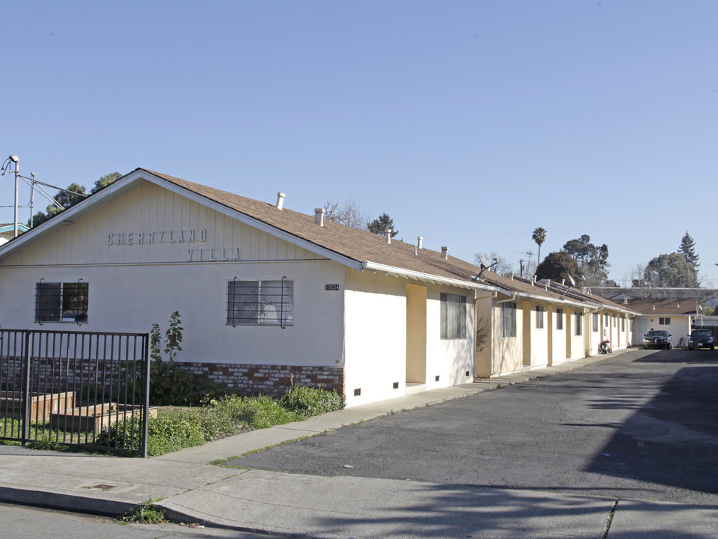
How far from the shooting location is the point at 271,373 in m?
14.3

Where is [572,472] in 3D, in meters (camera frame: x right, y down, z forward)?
(2.56, 2.44, 8.64)

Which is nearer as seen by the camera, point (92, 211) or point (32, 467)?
point (32, 467)

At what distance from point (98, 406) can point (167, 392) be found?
8.64 feet

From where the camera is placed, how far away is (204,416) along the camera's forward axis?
433 inches

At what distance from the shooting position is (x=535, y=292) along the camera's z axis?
28.2 meters

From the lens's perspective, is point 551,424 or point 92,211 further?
point 92,211

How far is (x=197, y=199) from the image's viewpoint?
579 inches

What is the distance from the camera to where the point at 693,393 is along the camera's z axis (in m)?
18.9

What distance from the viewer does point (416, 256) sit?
72.1 ft

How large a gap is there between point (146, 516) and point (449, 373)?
13.1 meters

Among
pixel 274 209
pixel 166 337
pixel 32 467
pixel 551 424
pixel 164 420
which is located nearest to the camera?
pixel 32 467

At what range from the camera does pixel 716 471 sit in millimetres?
8826

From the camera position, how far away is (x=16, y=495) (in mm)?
7543

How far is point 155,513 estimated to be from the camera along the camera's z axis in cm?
686

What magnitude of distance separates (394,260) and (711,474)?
29.4 ft

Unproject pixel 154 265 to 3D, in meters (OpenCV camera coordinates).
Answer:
(-4.50, -0.09, 15.60)

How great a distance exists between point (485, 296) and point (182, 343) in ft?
32.6

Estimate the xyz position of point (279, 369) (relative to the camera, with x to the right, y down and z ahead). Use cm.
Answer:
(-159, 200, 1424)

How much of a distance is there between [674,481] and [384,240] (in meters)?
15.5

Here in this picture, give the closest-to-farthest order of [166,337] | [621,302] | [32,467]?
1. [32,467]
2. [166,337]
3. [621,302]

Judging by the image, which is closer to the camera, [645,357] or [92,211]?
[92,211]

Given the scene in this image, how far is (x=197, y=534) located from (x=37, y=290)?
12.1 metres
